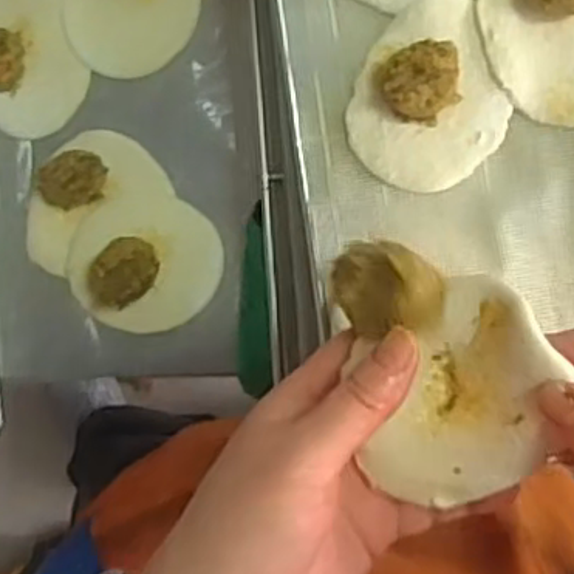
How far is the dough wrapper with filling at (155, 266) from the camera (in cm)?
59.2
